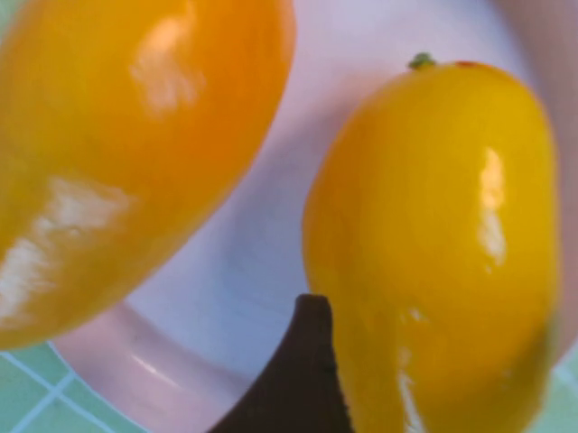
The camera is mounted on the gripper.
[request] How much distance separates the camera from the surface at 363,188? I need it in cm.
[reply] 12.7 centimetres.
[request] Kindly provide the distance between the surface at 363,188 and the surface at 379,256. I need it in cm.
[reply] 1.6 centimetres.
[request] What is the true 3D distance from the surface at 111,299 to the surface at 405,179? I need it in cm.
[reply] 8.0 centimetres.
[request] What is the true 3D distance from the surface at 485,207 to the surface at 58,262? I need it in cm.
[reply] 9.3 centimetres.
